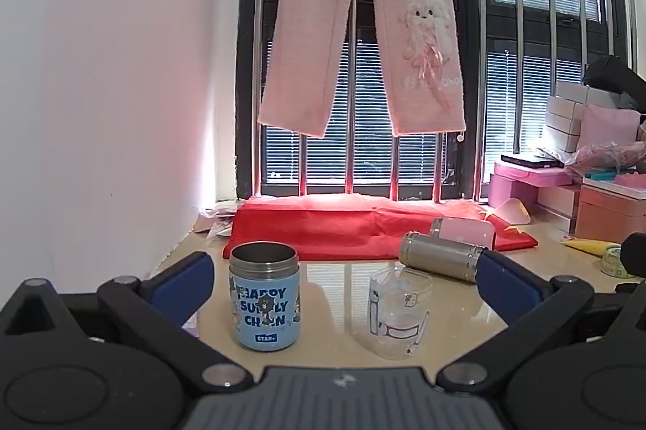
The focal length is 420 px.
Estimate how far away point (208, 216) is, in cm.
95.9
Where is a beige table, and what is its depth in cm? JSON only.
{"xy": [332, 343], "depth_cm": 46.9}
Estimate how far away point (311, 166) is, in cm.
119.9
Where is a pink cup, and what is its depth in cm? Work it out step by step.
Pixel: (462, 229)
Edge pixels: (432, 223), (494, 236)
Size in the image = √((494 − 432)² + (236 − 223)²) = 63 px
True size ≈ 11.7 cm
Distance = focal length × true size ÷ size in the image = 420 × 11.7 ÷ 63 = 78.0 cm
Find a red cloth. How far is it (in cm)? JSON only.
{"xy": [365, 227], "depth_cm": 89.3}
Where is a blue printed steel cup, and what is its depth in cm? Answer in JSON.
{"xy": [264, 304], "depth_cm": 42.1}
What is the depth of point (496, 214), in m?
1.062
